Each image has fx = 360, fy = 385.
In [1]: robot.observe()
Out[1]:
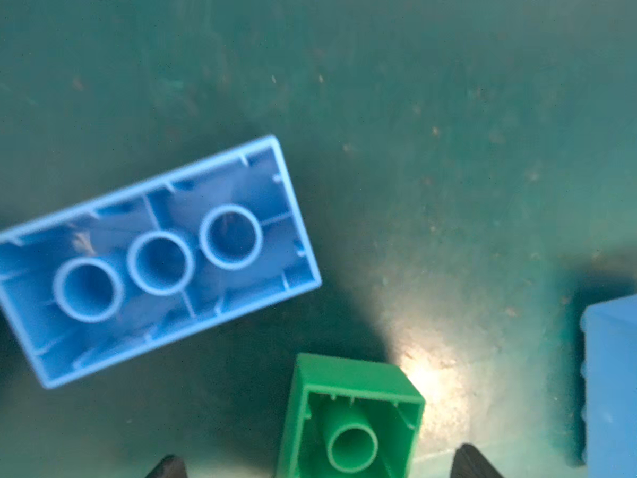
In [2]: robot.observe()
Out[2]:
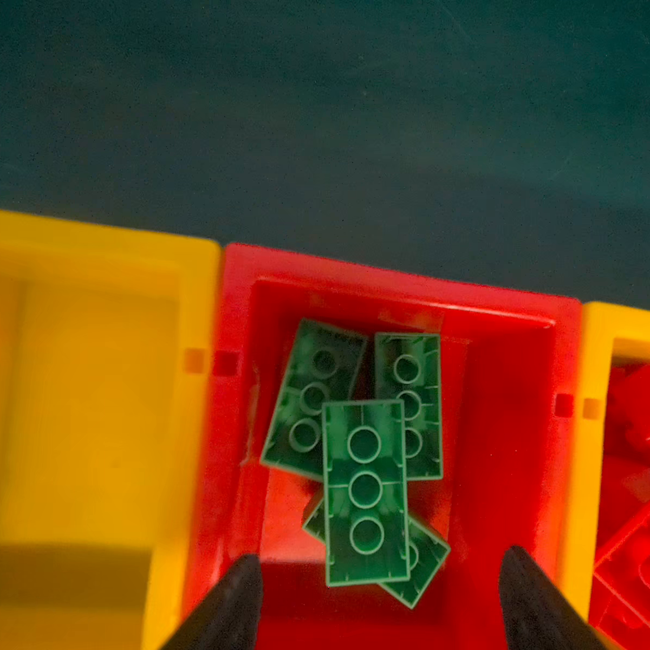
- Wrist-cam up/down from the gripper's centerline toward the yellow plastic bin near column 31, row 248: up
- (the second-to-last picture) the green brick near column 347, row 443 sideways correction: right 1.1 centimeters
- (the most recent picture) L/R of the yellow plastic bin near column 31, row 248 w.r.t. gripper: left
